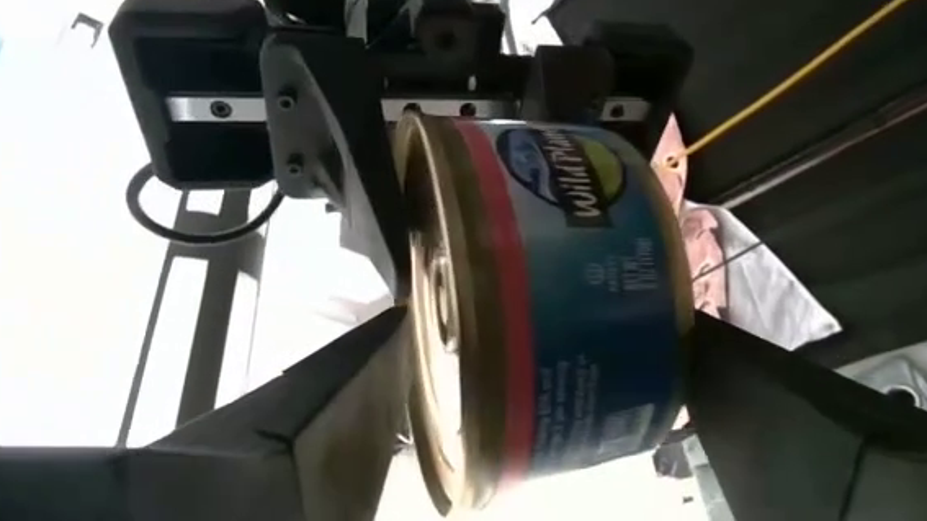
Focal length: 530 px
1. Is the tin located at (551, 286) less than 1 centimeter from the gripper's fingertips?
No
